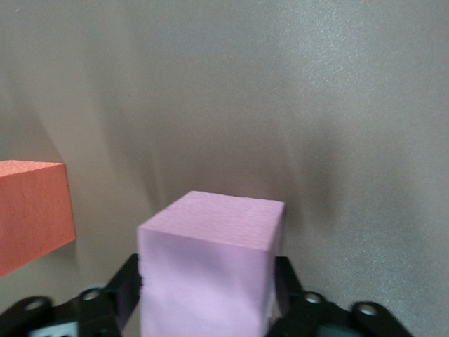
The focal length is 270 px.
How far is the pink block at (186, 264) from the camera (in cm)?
12.1
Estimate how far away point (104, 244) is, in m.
0.211
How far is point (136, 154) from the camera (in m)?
0.185
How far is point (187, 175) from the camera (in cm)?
17.6
